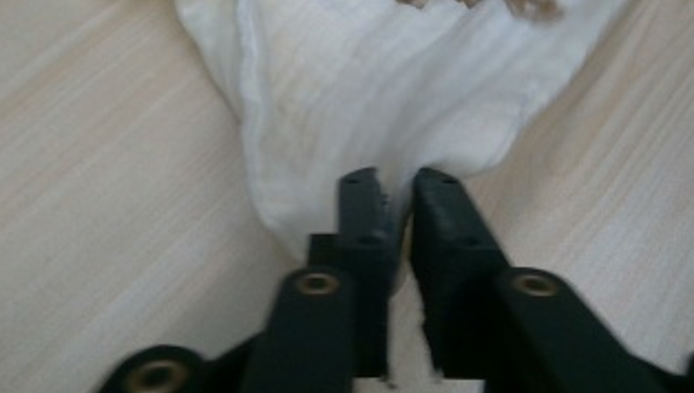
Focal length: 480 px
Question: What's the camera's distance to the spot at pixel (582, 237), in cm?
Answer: 15.2

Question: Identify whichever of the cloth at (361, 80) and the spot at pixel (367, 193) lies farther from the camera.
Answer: cloth at (361, 80)

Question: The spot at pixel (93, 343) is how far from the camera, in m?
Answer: 0.133

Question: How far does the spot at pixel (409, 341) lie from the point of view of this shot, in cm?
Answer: 13.7

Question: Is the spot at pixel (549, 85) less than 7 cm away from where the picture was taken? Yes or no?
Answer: No.

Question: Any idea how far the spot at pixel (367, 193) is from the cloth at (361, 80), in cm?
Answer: 7.6

